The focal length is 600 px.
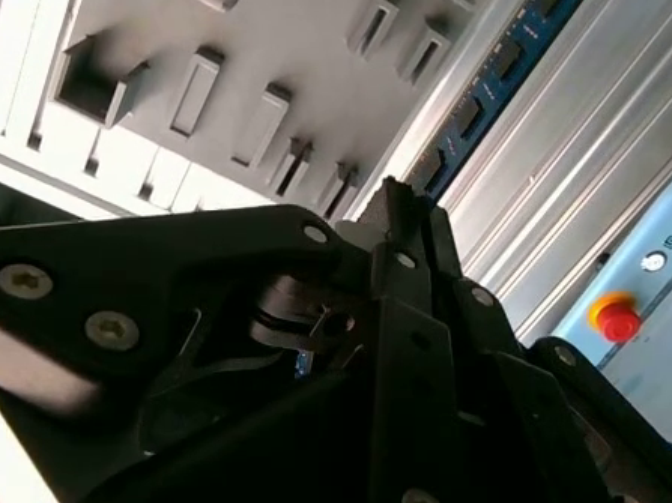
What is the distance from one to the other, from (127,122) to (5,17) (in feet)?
0.300

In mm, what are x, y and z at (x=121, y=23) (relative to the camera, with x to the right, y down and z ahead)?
(-130, -139, 369)

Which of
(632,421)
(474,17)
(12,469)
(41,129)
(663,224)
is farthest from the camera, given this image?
(41,129)

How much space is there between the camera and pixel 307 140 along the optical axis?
0.405 metres

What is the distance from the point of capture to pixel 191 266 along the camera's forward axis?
94mm

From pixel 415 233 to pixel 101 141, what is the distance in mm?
339

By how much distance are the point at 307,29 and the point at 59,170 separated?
8.05 inches

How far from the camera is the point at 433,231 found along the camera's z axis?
0.149 meters

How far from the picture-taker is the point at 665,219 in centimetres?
39.3

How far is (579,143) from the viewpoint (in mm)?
407

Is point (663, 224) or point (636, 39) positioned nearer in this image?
point (636, 39)

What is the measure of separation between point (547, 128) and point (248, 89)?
202 mm

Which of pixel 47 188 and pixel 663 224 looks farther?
pixel 47 188

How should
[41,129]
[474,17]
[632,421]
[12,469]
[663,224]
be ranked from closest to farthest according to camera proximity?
[12,469] → [632,421] → [474,17] → [663,224] → [41,129]

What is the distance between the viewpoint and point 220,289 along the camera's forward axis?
10.0 centimetres

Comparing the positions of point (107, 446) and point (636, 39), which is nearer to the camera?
point (107, 446)

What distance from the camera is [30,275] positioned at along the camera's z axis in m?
0.079

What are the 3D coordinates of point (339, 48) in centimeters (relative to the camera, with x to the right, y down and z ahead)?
(0.2, -12.6, 37.3)

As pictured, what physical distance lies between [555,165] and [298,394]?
37.8cm

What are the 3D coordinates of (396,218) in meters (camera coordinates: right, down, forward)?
(0.015, -0.008, 0.146)

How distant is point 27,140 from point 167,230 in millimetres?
377

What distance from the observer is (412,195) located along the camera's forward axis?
161mm

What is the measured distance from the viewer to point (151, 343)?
78 millimetres
